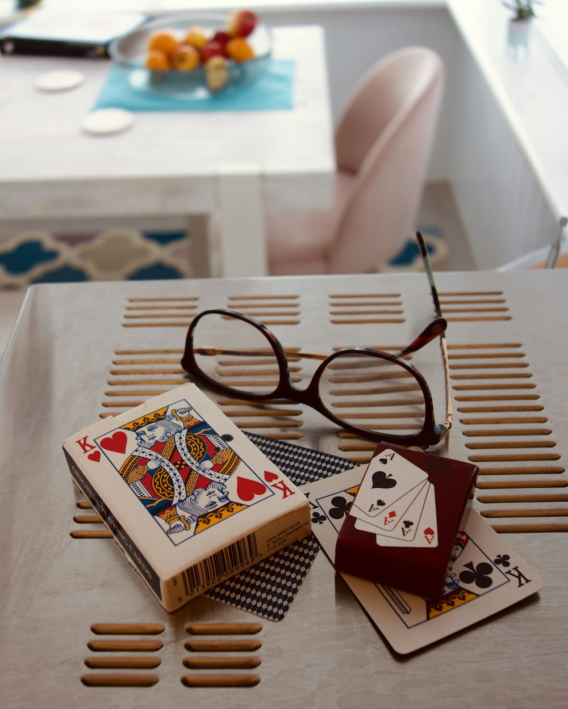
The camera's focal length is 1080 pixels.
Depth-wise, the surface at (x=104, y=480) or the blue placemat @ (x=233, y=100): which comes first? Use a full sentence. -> Between the surface at (x=104, y=480) and the blue placemat @ (x=233, y=100), the one that comes first in depth is the surface at (x=104, y=480).
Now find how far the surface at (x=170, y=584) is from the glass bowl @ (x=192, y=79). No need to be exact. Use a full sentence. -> Measured in 3D, the distance from the glass bowl @ (x=192, y=79) to the surface at (x=170, y=584) is 1.5 m.
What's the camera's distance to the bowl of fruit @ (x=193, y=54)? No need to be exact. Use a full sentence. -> In camera coordinates, the bowl of fruit @ (x=193, y=54) has a depth of 2.2 m.
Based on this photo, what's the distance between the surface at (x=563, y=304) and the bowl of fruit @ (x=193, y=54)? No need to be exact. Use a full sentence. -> Measured in 3D, the distance from the surface at (x=563, y=304) to the bowl of fruit @ (x=193, y=54) is 1.3 m.
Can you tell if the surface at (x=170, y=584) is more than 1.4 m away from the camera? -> no
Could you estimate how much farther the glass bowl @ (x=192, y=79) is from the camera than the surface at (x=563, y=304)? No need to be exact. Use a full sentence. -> In this image, the glass bowl @ (x=192, y=79) is behind the surface at (x=563, y=304) by roughly 1.1 m.
